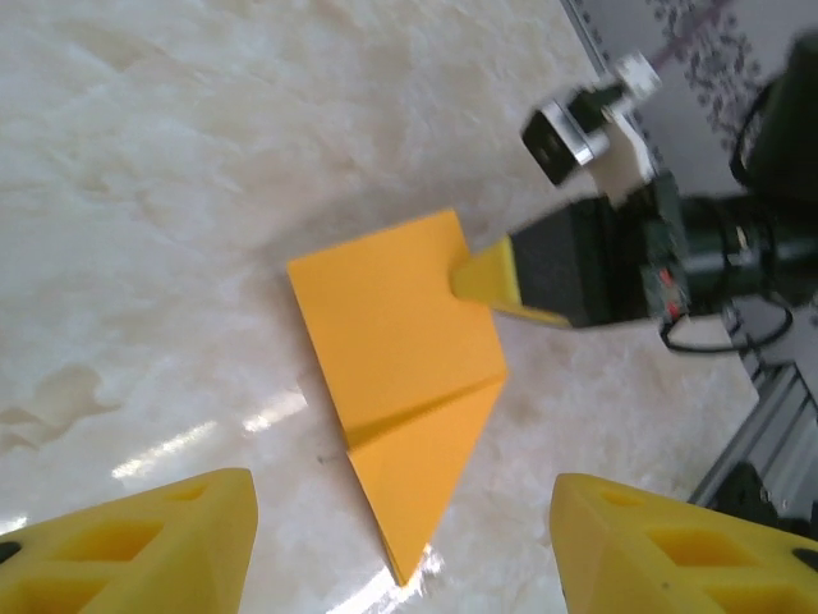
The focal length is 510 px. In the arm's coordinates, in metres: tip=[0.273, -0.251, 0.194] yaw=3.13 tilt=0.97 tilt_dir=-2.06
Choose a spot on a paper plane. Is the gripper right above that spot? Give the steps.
Paper plane: at (398, 371)
Spot straight below the gripper: (186, 497)
Error right in the picture ≈ 0.079 m
Error up in the picture ≈ 0.061 m
Picture right, in the arm's axes = (cos(yaw), sin(yaw)) = (cos(3.13), sin(3.13)) = (-1.000, 0.012)
Picture up, in the arm's axes = (-sin(yaw), cos(yaw)) = (-0.012, -1.000)
Move = error right × picture right + error up × picture up = 0.079 × (-1.000, 0.012) + 0.061 × (-0.012, -1.000) = (-0.080, -0.060) m
Goal = tip + move = (0.273, -0.251) + (-0.080, -0.060) = (0.193, -0.311) m
Distance to move = √((-0.080)² + (-0.060)²) = 0.100 m
Lined up (within 0.02 m)? 0.100 ≥ 0.02, so no
